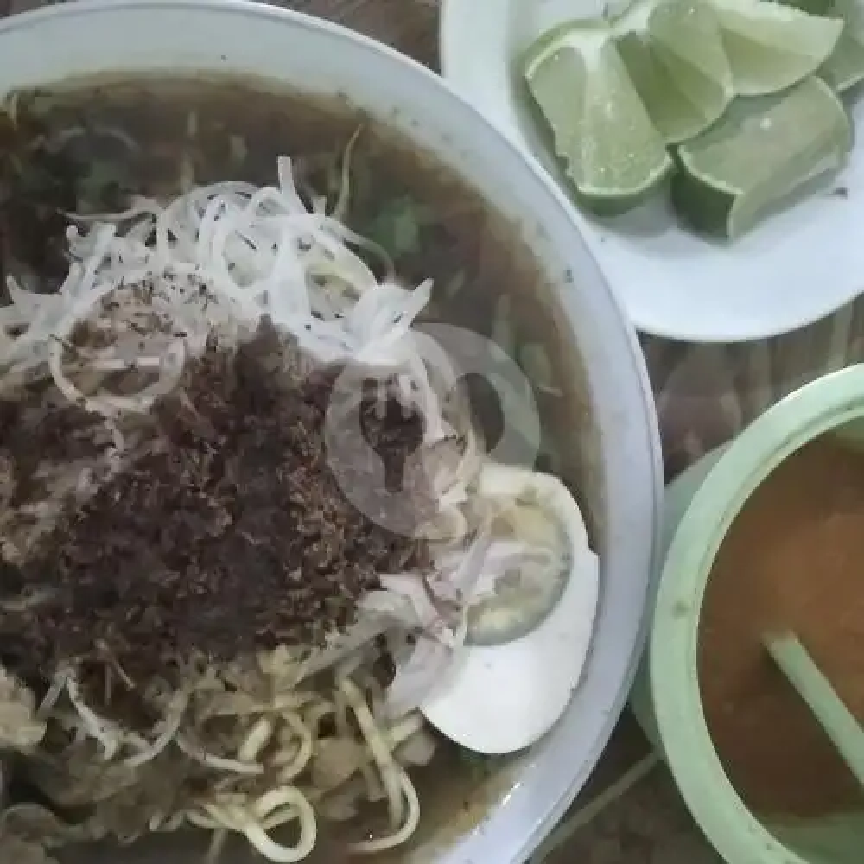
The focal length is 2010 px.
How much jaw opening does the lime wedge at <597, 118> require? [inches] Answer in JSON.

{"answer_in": 0.7}

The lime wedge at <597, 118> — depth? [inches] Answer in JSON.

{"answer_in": 15.7}

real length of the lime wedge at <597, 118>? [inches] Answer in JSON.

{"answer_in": 1.5}

